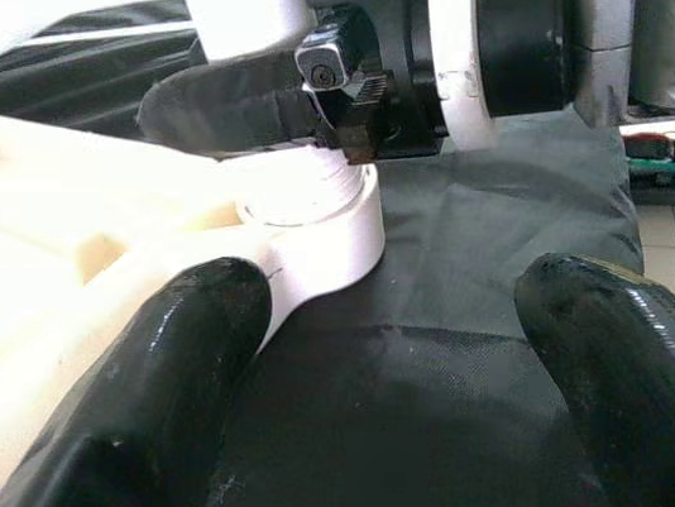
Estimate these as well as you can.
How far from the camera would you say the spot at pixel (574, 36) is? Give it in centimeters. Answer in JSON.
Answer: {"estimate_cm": 9.3}
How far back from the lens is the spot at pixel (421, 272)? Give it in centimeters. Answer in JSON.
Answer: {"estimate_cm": 15.8}
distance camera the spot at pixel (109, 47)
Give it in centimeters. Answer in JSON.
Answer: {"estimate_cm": 38.3}
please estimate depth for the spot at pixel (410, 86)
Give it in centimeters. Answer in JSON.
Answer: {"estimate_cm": 10.9}
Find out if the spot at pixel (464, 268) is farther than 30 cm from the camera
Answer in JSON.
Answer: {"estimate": false}
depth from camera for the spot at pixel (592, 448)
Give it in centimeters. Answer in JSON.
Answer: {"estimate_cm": 7.6}
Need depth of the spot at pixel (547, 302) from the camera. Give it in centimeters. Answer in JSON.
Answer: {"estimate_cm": 8.7}
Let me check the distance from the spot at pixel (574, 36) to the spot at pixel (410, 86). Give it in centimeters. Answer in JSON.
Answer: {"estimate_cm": 3.3}
